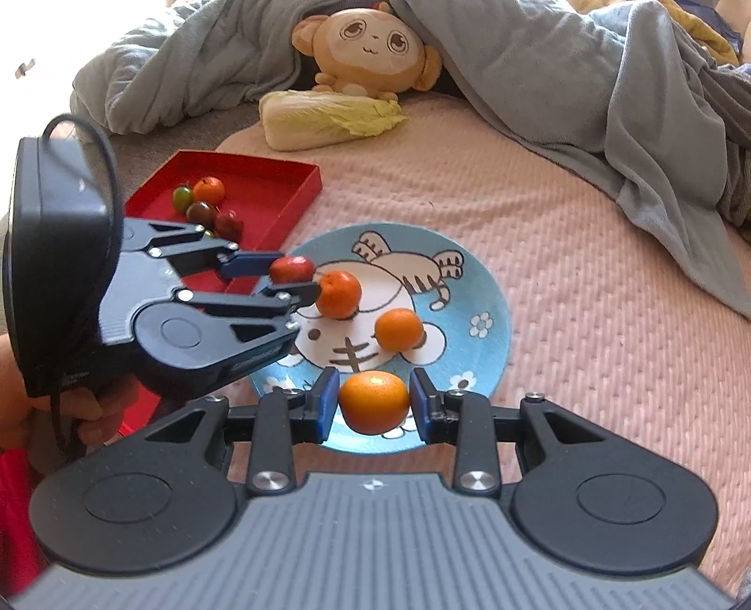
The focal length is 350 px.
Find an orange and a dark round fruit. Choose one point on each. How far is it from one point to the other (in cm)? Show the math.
Orange: pixel (374, 399), depth ≈ 13.0 cm
Dark round fruit: pixel (202, 212), depth ≈ 33.8 cm
Offset in the image plane ≈ 22.4 cm
Depth offset = 33.8 - 13.0 = 20.8 cm
Straight-line distance = √(offset in the image plane² + depth offset²) = √(22.4² + 20.8²) = 30.6 cm
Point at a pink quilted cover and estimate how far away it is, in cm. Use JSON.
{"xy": [622, 341], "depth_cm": 25.1}
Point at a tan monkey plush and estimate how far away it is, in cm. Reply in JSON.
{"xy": [366, 51], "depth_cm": 41.7}
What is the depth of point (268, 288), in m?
0.200
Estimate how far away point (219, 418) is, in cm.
7.9
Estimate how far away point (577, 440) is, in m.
0.070
